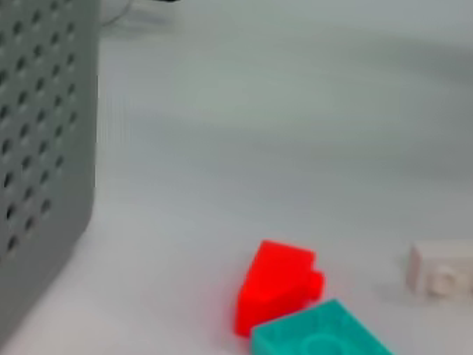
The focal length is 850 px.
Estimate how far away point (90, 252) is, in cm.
30.8
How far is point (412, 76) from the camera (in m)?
0.472
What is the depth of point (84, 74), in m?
0.275
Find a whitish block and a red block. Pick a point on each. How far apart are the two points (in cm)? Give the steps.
Whitish block: at (445, 270), depth ≈ 28.9 cm
Red block: at (284, 281), depth ≈ 27.4 cm
Difference in the image plane ≈ 5.5 cm
Depth difference = 28.9 - 27.4 = 1.5 cm
Distance = sqrt(difference in the image plane^2 + depth difference^2) = sqrt(5.5^2 + 1.5^2) = 5.7 cm
